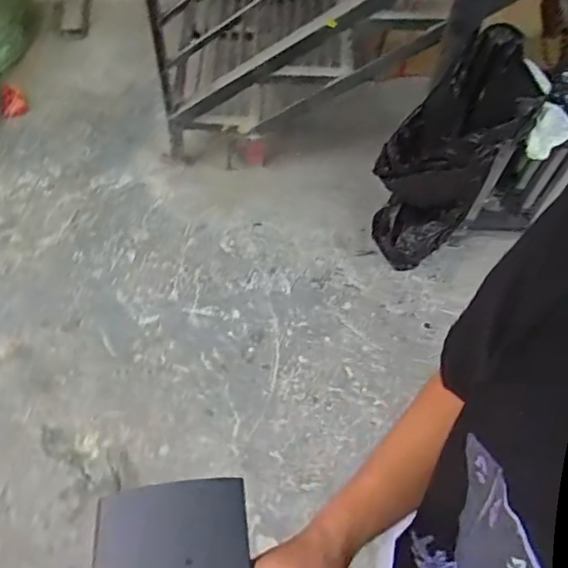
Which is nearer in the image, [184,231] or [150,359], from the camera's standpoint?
[150,359]

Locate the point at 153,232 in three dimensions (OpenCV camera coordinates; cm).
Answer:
(-41.8, -16.5, 190.1)

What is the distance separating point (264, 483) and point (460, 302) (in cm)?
77.2

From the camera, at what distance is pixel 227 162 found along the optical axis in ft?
6.93

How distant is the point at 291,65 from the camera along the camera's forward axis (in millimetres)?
1674

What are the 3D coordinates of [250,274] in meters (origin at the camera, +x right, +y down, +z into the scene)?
(-0.104, -0.030, 1.824)

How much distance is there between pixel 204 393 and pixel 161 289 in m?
0.40

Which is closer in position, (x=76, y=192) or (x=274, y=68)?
(x=274, y=68)

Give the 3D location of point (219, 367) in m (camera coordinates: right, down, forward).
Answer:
(-0.182, 0.236, 1.670)

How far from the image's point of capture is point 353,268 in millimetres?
1799

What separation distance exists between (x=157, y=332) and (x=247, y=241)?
1.371ft

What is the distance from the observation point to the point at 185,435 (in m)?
1.54

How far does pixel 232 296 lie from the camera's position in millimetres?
1790

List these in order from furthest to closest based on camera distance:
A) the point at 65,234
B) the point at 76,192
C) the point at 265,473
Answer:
the point at 76,192 → the point at 65,234 → the point at 265,473

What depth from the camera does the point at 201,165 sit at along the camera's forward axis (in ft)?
6.69

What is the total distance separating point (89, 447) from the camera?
5.090 feet

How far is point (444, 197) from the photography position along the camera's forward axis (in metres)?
1.58

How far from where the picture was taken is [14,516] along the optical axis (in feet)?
4.96

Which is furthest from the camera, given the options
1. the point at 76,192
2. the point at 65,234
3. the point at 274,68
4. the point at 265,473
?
the point at 76,192

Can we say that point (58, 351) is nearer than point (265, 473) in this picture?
No

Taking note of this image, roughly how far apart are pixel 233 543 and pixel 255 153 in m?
1.78

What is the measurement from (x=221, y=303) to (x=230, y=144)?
0.59 metres

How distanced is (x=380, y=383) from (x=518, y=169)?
2.360 ft
